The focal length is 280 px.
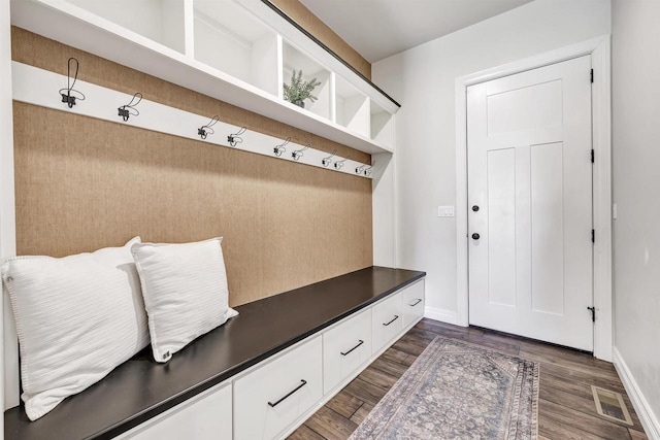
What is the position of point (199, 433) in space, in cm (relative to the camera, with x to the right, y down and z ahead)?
(-45, 74, 98)

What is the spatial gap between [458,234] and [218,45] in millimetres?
2372

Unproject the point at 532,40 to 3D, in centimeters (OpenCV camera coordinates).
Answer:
(163, -145, 229)

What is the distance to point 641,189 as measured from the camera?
145 centimetres

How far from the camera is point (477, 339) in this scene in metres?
2.35

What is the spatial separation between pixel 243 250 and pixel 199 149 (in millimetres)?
655

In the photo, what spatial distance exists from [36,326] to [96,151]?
72 cm

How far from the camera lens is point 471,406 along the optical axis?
1.53 meters

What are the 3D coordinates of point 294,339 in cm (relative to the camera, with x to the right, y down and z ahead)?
(-17, 56, 133)

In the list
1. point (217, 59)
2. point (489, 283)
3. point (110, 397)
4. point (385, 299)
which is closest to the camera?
point (110, 397)

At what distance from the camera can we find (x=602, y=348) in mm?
2033

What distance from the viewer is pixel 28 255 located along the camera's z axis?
1056 mm

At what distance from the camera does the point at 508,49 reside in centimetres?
239

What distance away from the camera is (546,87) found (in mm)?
2258

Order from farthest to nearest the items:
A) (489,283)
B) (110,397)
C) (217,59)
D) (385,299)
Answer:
(489,283) → (385,299) → (217,59) → (110,397)

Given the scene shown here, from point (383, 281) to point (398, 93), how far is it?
1.96 m

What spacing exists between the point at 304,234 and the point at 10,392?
65.6 inches

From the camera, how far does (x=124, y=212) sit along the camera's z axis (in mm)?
1293

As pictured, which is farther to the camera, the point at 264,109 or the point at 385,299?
the point at 385,299

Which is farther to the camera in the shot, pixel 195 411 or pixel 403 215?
pixel 403 215

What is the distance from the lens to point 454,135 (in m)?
2.64

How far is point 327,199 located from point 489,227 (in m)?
1.45
